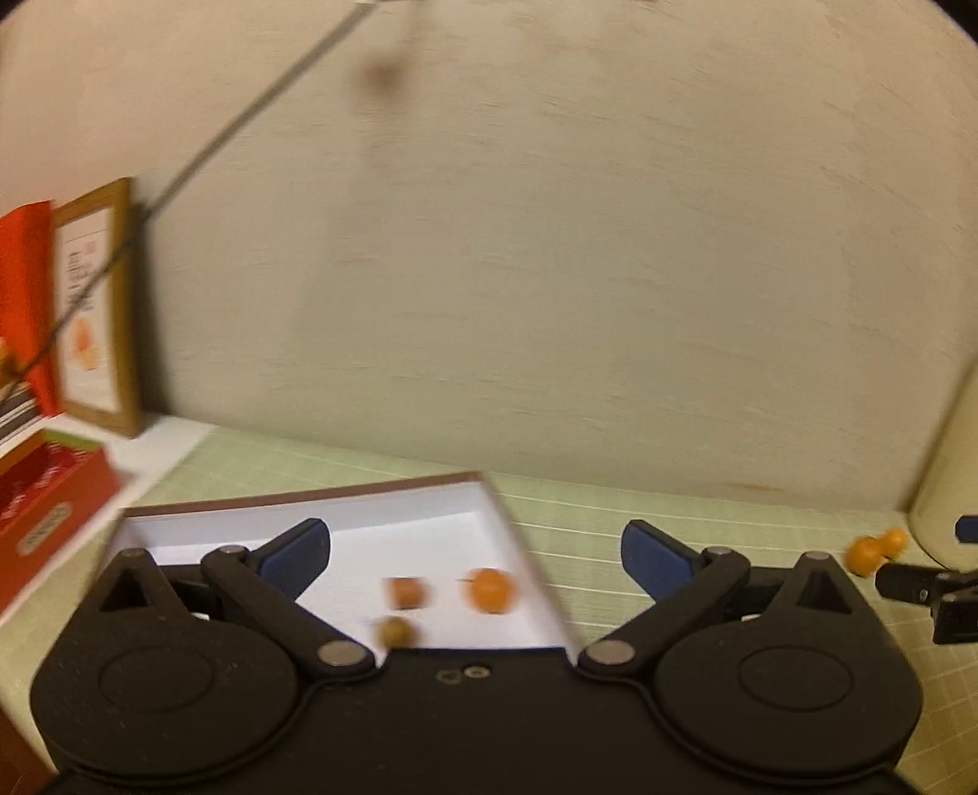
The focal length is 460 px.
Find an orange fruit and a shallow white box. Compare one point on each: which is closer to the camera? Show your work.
Orange fruit: at (490, 586), depth ≈ 28.7 cm
Shallow white box: at (439, 528), depth ≈ 37.4 cm
Comparison: 28.7 < 37.4
Closer: orange fruit
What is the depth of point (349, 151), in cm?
36.6
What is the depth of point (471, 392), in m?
0.447
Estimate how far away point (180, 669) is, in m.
0.048
